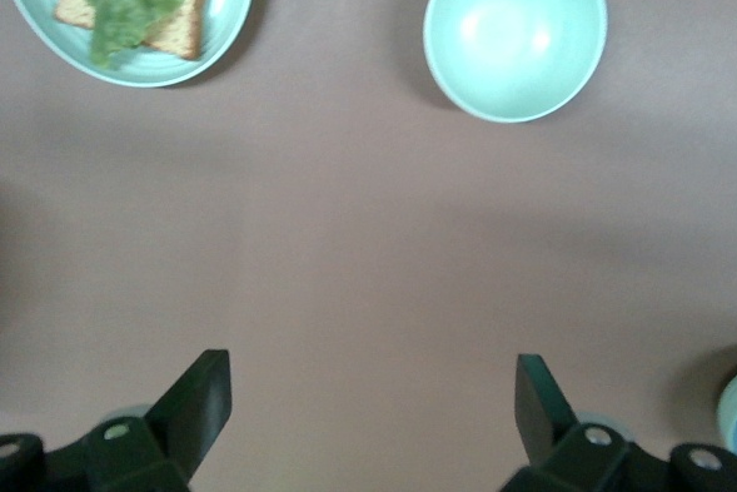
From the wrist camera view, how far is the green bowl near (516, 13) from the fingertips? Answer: around 336mm
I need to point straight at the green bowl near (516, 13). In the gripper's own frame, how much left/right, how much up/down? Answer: right: 102mm, up: 193mm
